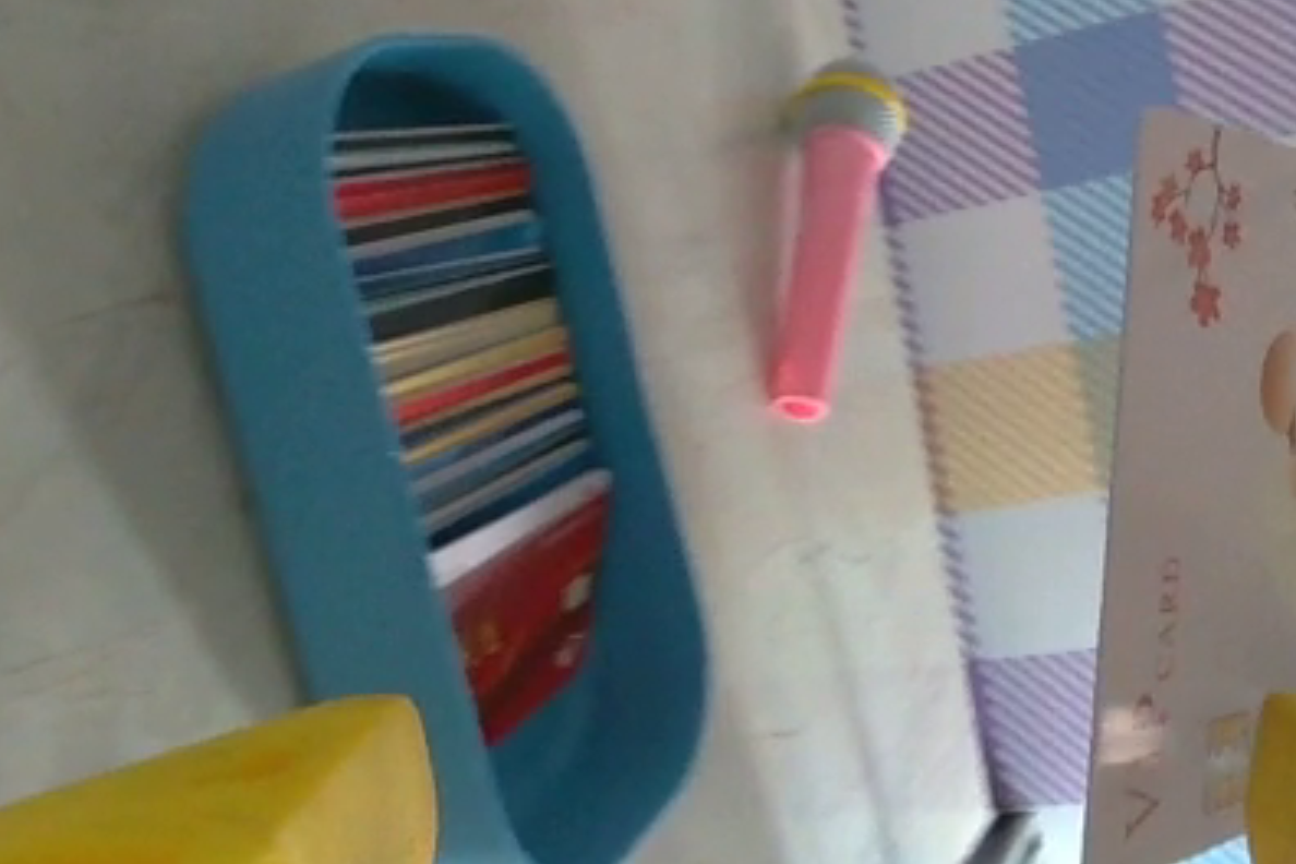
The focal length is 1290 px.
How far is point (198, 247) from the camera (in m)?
0.256
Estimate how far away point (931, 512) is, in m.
0.687
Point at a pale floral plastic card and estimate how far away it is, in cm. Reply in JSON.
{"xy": [1248, 224], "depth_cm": 15.2}
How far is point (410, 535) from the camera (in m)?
0.247
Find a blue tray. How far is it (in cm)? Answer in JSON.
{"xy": [541, 813], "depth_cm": 31.0}
